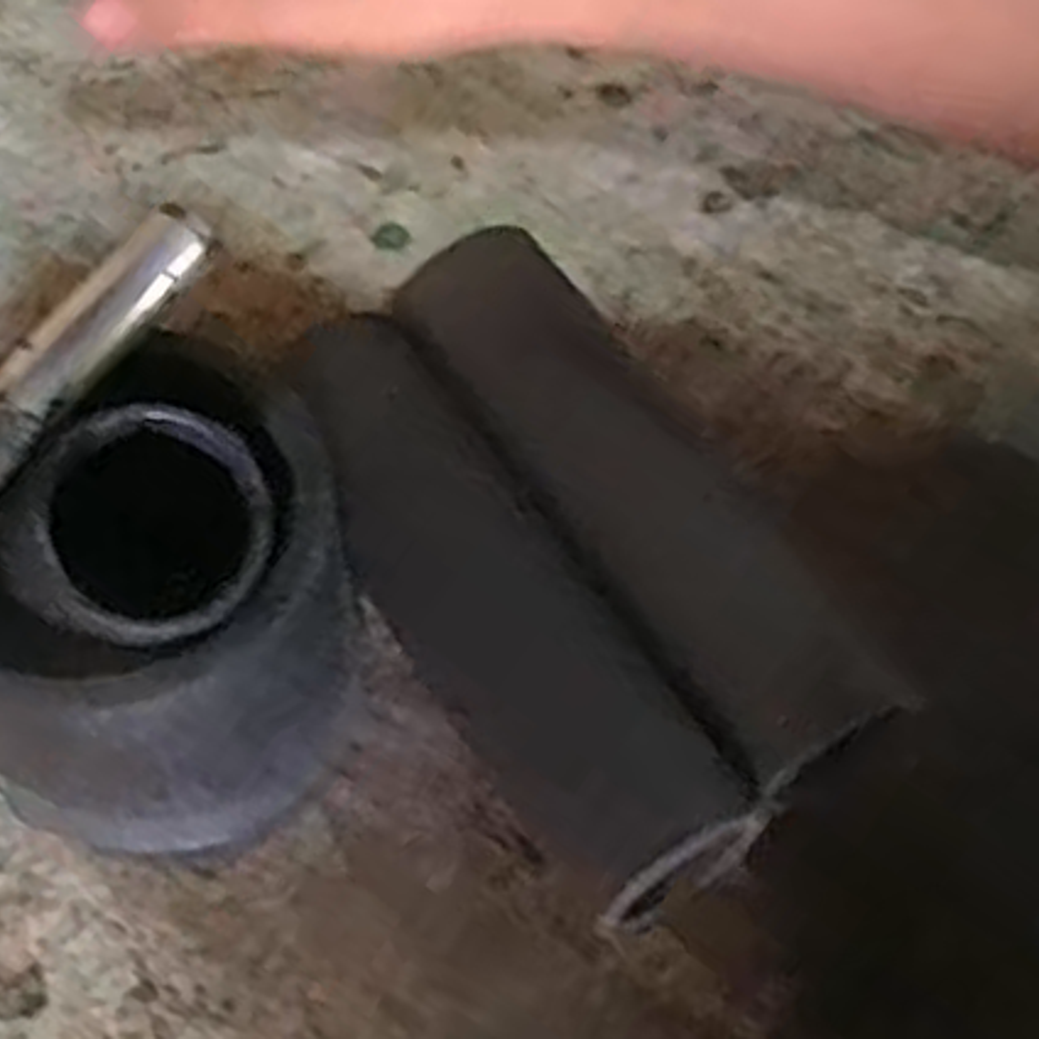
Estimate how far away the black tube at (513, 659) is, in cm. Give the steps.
Endpoints: (296, 341), (699, 877)
Physical span ≈ 18.4 cm
Span in pixels = √((699 − 296)² + (877 − 341)²) = 671 px
Focal length ≈ 1470 px
Depth = focal length × physical span ÷ span in pixels = 1470 × 18.4 ÷ 671 = 40.3 cm
